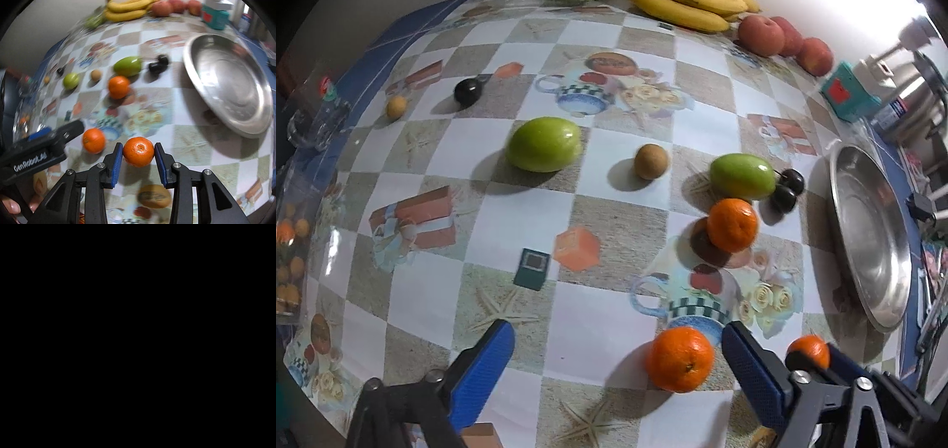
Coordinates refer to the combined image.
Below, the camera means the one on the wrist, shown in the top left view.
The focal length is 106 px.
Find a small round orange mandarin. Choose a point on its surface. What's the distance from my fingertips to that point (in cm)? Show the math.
Where the fingertips would meet: pixel (138, 147), depth ≈ 12.9 cm
Small round orange mandarin: pixel (138, 151), depth ≈ 10.8 cm
Ahead = object depth − fingertip depth = 10.8 − 12.9 = -2.1 cm
Right of the fingertips ≈ 0.0 cm
Down from the fingertips ≈ -0.1 cm
Total distance = √(ahead² + right² + down²) = √((-2.1)² + 0.0² + (-0.1)²) = 2.1 cm
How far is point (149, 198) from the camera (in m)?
0.123
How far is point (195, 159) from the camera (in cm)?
13.0
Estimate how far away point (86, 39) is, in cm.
27.4
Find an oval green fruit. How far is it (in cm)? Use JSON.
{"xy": [128, 66], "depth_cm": 15.9}
